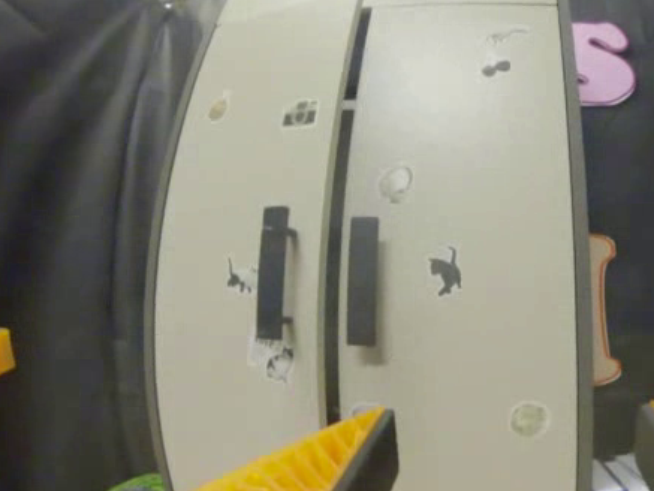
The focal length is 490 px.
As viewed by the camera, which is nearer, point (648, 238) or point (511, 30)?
point (511, 30)

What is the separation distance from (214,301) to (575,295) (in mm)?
413

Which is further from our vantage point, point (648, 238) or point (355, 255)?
point (648, 238)

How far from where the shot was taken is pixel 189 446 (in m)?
0.55

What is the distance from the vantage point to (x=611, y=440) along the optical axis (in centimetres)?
70.4

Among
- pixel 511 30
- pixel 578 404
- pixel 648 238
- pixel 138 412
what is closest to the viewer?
pixel 578 404

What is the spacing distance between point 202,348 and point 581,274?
447mm

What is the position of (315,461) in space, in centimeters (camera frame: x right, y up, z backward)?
(-0.8, -6.6, -12.1)

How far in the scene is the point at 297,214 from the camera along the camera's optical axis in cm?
55.5

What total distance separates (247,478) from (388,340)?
1.305ft

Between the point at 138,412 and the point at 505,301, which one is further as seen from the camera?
the point at 138,412

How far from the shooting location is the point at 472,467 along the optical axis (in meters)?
0.44

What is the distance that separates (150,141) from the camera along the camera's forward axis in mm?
1045

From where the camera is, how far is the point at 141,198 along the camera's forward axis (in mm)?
1013

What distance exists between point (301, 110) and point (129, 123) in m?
0.66

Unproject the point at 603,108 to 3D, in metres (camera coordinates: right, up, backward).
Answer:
(0.527, 0.311, -0.789)

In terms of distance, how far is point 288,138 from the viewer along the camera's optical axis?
22.86 inches

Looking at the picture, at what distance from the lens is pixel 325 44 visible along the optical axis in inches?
23.50

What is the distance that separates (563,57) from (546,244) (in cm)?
27.4

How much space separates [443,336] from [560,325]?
12.2 centimetres

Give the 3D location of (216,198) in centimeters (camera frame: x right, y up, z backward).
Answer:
(-14.3, 6.3, -59.6)

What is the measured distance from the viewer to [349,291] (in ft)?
1.66

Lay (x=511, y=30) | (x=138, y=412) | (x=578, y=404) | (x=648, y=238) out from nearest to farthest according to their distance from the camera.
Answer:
(x=578, y=404), (x=511, y=30), (x=648, y=238), (x=138, y=412)
